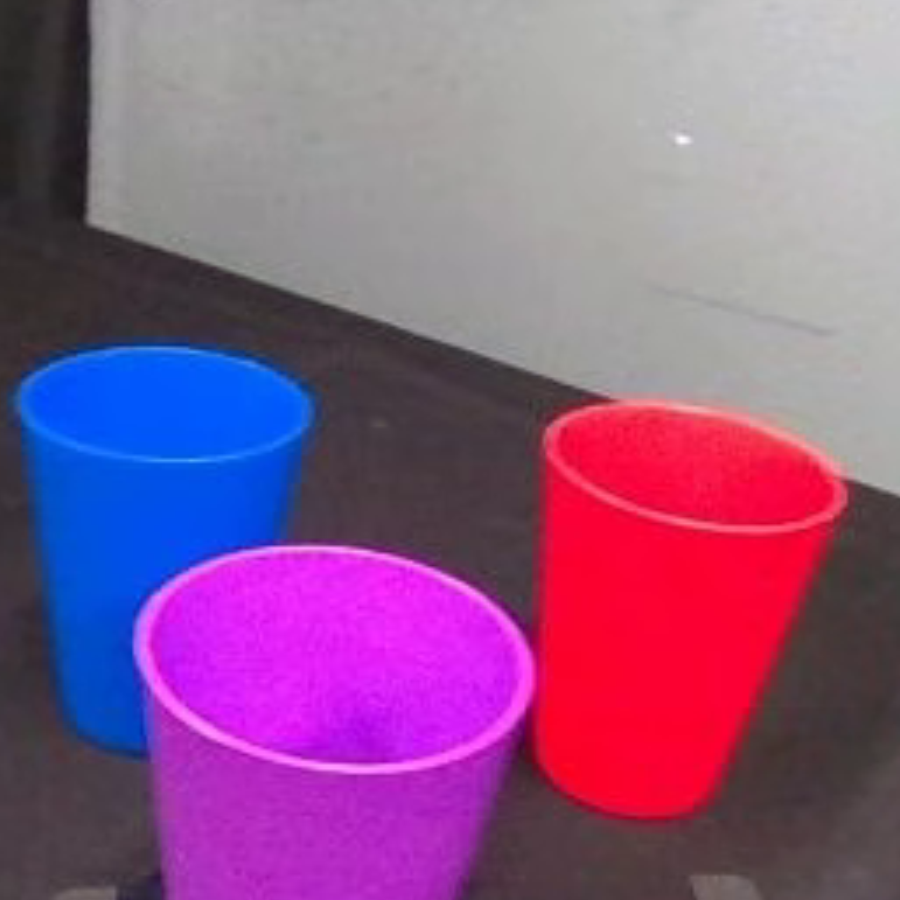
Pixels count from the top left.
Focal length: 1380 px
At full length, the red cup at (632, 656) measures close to 0.094 m.
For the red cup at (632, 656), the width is 0.053 m.
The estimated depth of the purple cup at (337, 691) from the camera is 0.261 m.
